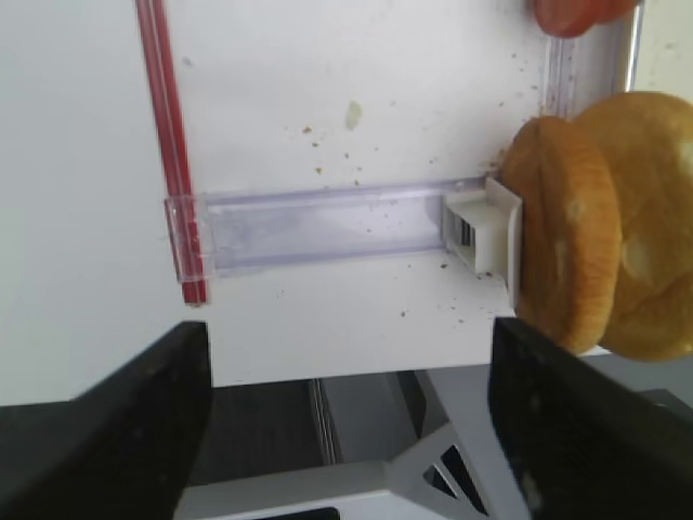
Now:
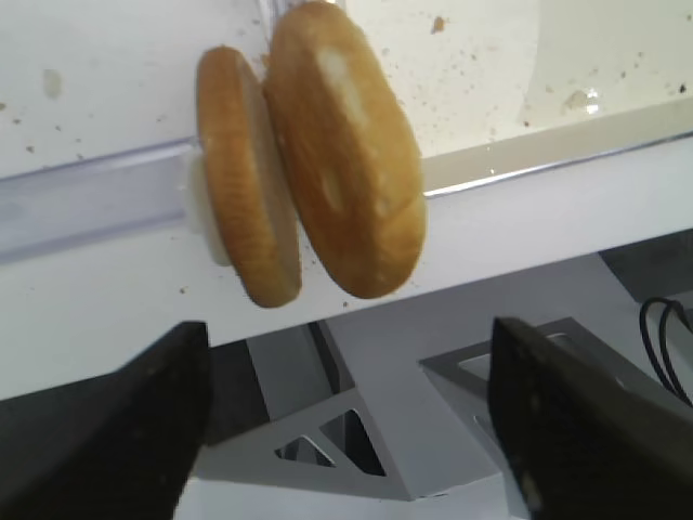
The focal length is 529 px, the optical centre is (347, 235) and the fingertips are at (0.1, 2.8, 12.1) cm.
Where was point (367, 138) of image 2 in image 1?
out of view
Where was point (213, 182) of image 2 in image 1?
[586, 244]
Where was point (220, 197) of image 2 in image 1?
[589, 259]
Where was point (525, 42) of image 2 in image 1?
out of view
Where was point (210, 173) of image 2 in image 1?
[583, 235]
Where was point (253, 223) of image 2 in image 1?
[608, 286]
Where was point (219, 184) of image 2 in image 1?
[591, 247]
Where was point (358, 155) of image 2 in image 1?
out of view
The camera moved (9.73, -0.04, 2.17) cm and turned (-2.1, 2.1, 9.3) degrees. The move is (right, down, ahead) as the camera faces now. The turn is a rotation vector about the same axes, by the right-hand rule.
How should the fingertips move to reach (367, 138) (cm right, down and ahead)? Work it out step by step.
Same point in image 1: out of view, so can't triangulate
Depth ≈ 13.5 cm
Right of the camera = (x − centre x) × depth / focal length = (367 − 347) × 13.5 / 529 = 0.5 cm
Down from the camera = (y − centre y) × depth / focal length = (138 − 235) × 13.5 / 529 = -2.5 cm
From the fingertips = (right, down, depth) − fingertips = (0.5, -2.5, 13.5) − (0.1, 2.8, 12.1) = (0.4, -5.3, 1.4) cm
If I closed now, would that point be between the fingertips? no
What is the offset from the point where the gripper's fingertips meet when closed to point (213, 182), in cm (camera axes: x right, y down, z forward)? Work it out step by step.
Same point in image 1: (586, 244)
Lens distortion: small
Without the rotation = (586, 244) rotated by (2.1, -2.1, -9.3) degrees = (560, 188)
Disparity in x = 560 − 213 = 347 px
Pixels from centre = 560 − 347 = 213 px
Depth = (focal length × move right − pixels from centre × move ahead) / disparity = (529 × 9.73 − 213 × 2.17) / 347 = (5147.17 − 462.21) / 347 = 4684.96 / 347 = 13.5 cm
Right of the camera = (x − centre x) × depth / focal length = (213 − 347) × 13.5 / 529 = -3.4 cm
Down from the camera = (y − centre y) × depth / focal length = (182 − 235) × 13.5 / 529 = -1.4 cm
From the fingertips = (right, down, depth) − fingertips = (-3.4, -1.4, 13.5) − (0.1, 2.8, 12.1) = (-3.5, -4.2, 1.4) cm
If I closed now, would that point be between the fingertips? no
